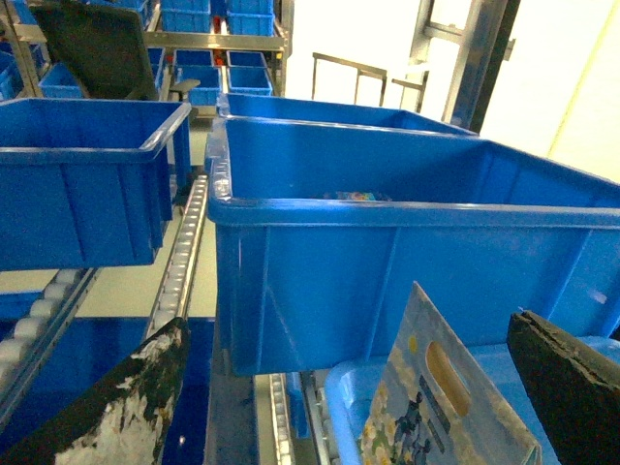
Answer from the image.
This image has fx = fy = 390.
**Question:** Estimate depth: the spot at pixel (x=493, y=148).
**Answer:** 26.1 in

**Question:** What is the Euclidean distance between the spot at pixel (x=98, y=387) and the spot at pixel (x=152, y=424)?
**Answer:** 0.6 in

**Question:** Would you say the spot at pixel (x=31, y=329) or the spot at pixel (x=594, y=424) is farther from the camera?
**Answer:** The spot at pixel (x=31, y=329)

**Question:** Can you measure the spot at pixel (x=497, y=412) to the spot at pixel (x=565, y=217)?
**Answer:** 9.1 in

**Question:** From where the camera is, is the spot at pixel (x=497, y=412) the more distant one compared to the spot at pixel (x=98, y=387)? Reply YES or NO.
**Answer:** YES

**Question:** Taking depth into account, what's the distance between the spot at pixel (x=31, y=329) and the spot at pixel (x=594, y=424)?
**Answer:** 20.5 in

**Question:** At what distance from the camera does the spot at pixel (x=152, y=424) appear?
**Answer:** 3.1 in

